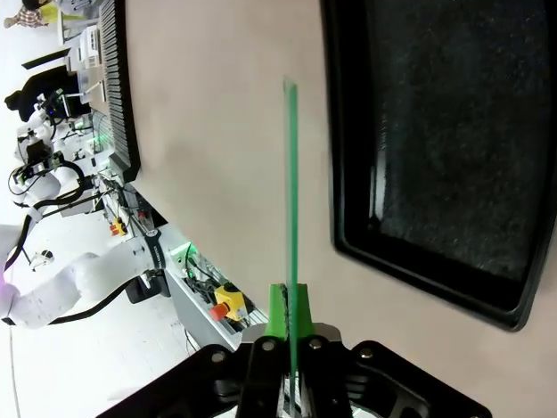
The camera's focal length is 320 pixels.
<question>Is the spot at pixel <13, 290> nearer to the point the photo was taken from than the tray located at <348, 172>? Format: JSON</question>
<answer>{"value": false}</answer>
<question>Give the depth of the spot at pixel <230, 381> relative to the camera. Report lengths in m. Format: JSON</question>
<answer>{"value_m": 0.092}</answer>
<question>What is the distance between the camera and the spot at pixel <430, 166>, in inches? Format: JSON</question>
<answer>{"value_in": 6.4}</answer>
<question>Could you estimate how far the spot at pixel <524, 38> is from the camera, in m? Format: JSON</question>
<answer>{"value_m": 0.097}</answer>
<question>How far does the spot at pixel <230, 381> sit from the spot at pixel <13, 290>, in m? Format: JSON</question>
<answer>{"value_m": 0.998}</answer>
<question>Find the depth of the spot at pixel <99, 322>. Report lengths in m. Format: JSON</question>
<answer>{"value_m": 3.132}</answer>
